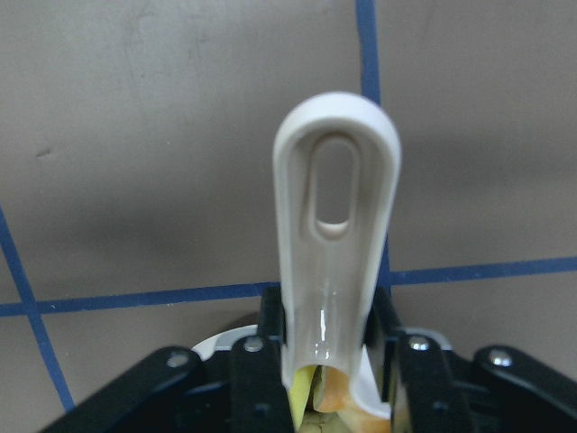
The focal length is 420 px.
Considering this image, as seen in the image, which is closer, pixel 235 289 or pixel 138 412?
pixel 138 412

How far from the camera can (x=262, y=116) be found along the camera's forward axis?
240mm

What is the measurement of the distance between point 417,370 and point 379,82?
0.174m

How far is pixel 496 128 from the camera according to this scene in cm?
23.3

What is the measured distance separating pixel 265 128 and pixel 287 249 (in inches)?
4.84

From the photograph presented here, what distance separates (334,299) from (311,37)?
146mm

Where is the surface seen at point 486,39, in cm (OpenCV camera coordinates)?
(10.3, -9.3, 22.1)

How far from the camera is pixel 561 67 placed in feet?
0.728

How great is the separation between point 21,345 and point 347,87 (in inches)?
11.23

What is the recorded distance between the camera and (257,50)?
0.755 ft

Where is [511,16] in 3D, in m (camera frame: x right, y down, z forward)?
(0.114, -0.104, 0.217)

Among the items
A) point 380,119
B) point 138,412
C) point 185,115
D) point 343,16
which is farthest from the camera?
point 185,115

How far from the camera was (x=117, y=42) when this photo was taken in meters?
0.236

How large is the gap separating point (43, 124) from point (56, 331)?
0.143 meters

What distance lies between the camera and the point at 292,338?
5.86 inches

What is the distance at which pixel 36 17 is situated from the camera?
23.5cm

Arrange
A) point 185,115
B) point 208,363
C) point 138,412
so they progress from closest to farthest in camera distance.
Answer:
point 138,412, point 208,363, point 185,115

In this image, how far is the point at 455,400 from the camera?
0.275 ft

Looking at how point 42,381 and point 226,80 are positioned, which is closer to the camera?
point 226,80

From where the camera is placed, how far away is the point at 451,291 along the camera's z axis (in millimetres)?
262

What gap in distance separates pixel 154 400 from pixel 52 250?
225mm

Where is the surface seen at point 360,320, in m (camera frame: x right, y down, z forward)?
(0.024, 0.038, 0.149)

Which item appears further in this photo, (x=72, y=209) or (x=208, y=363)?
(x=72, y=209)
